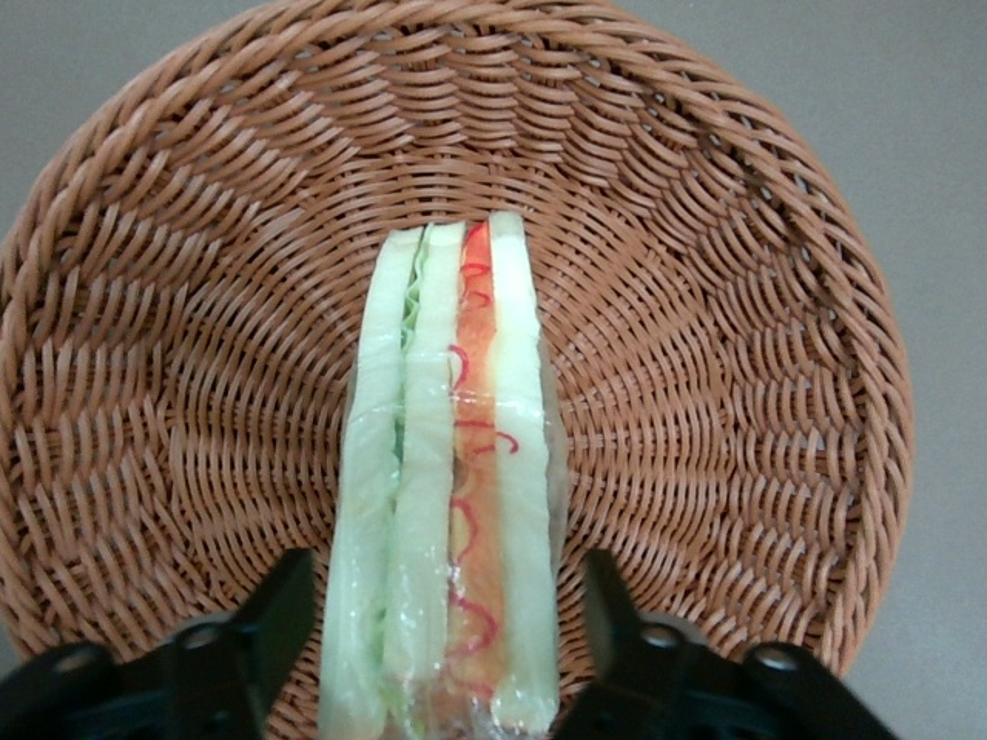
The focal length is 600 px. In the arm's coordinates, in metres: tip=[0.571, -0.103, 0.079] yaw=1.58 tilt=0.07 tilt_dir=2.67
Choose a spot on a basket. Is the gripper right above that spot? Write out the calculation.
Basket: pixel (190, 253)
Going straight down, the gripper lands at: (453, 569)
Gap right in the image ~ -0.092 m
Gap up in the image ~ 0.092 m
Image right, in the arm's axes = (cos(yaw), sin(yaw)) = (cos(1.58), sin(1.58)) = (-0.009, 1.000)
Image up, in the arm's axes = (-sin(yaw), cos(yaw)) = (-1.000, -0.009)
Move = gap right * image right + gap up * image up = -0.092 * (-0.009, 1.000) + 0.092 * (-1.000, -0.009) = (-0.091, -0.093) m
Target = tip + move = (0.571, -0.103) + (-0.091, -0.093) = (0.480, -0.196) m
Length of the move = sqrt((-0.091)**2 + (-0.093)**2) = 0.130 m
Lined up (within 0.02 m)? 0.130 >= 0.02, so no
